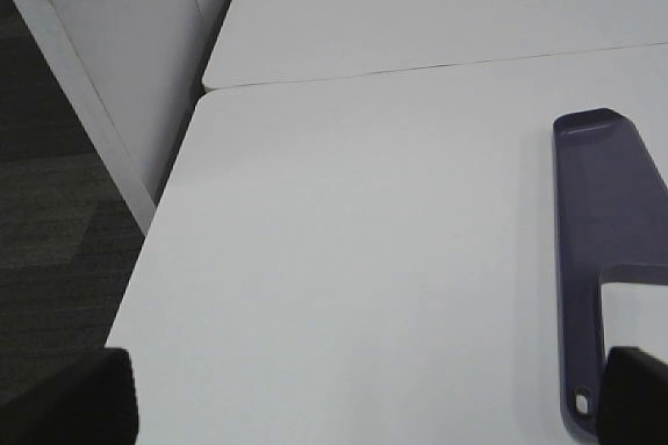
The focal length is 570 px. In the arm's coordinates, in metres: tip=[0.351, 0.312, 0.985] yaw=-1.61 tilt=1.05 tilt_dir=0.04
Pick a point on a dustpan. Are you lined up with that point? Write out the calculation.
Dustpan: pixel (623, 216)
Spot straight below the gripper: below the picture
Offset right in the picture ≈ 0.187 m
Offset up in the picture ≈ 0.273 m
Picture right, in the arm's axes = (cos(yaw), sin(yaw)) = (cos(-1.61), sin(-1.61)) = (-0.039, -0.999)
Picture up, in the arm's axes = (-sin(yaw), cos(yaw)) = (0.999, -0.039)
Move = offset right * picture right + offset up * picture up = 0.187 * (-0.039, -0.999) + 0.273 * (0.999, -0.039) = (0.265, -0.197) m
Target = tip + move = (0.351, 0.312) + (0.265, -0.197) = (0.616, 0.115) m
Length of the move = sqrt(0.265^2 + (-0.197)^2) = 0.330 m
Lined up (within 0.02 m)? 0.330 >= 0.02, so no
